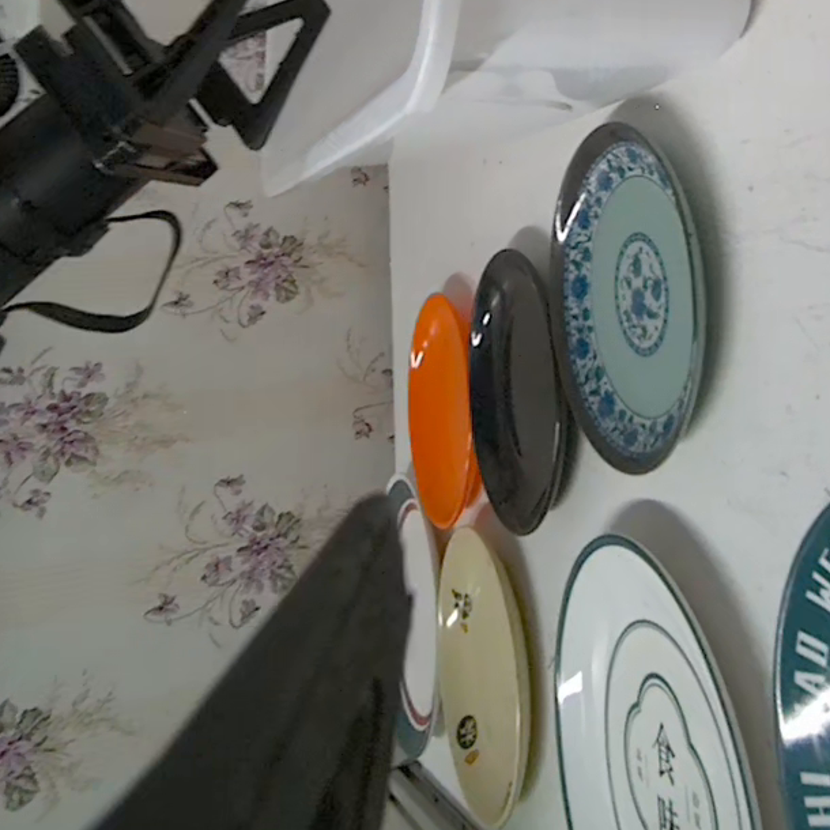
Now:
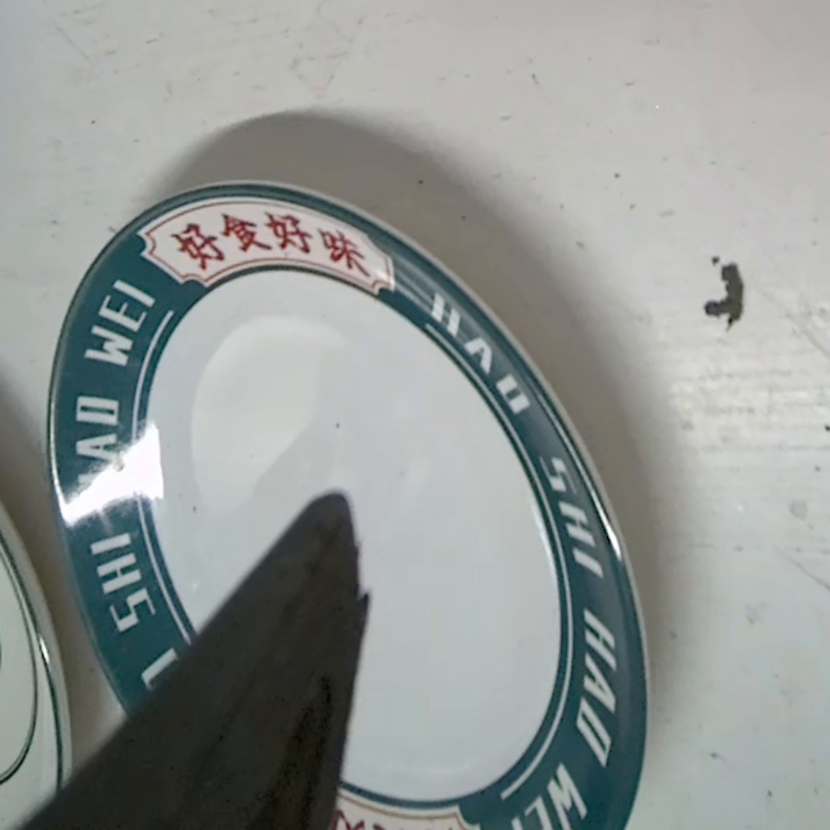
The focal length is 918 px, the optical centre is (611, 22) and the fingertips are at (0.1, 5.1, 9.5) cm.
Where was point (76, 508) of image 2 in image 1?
[791, 731]
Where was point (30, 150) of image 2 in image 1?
[770, 410]
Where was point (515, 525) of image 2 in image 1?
out of view
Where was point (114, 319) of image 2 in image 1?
out of view
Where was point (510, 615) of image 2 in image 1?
out of view
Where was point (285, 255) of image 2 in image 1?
out of view
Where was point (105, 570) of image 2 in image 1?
[810, 803]
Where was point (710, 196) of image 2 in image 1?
out of view
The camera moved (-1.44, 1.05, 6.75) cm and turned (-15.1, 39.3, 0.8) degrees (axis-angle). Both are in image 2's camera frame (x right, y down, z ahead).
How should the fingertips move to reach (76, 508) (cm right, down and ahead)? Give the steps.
In image 1: (791, 731)
Lens distortion: small
Corrected for the turn = (791, 731) rotated by (15.1, -39.3, -0.8) degrees = (147, 450)
Shift in x = 147 - 76 = 71 px
Pixels from centre = 147 - 611 = -464 px
Depth = (focal length · move right - pixels from centre · move ahead) / shift = (918 · (-1.44) - (-464) · 6.75) / 71 = (-1321.92 - (-3132)) / 71 = 1810.08 / 71 = 25.5 cm
Right of the camera ≈ -14.9 cm
Down from the camera ≈ 12.6 cm
From the fingertips = (right, down, depth) - fingertips = (-14.9, 12.6, 25.5) - (0.1, 5.1, 9.5) = (-15.0, 7.5, 16.0) cm
Between the fingers? no
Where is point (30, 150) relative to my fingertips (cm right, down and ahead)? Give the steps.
In image 1: (770, 410)
Lens distortion: small
Corrected for the turn = (770, 410) rotated by (15.1, -39.3, -0.8) degrees = (106, 172)
Shift in x = 106 - 30 = 76 px
Pixels from centre = 106 - 611 = -505 px
Depth = (focal length · move right - pixels from centre · move ahead) / shift = (918 · (-1.44) - (-505) · 6.75) / 76 = (-1321.92 - (-3408.75)) / 76 = 2086.83 / 76 = 27.5 cm
Right of the camera ≈ -17.5 cm
Down from the camera ≈ 3.6 cm
From the fingertips = (right, down, depth) - fingertips = (-17.5, 3.6, 27.5) - (0.1, 5.1, 9.5) = (-17.6, -1.5, 18.0) cm
Between the fingers? no
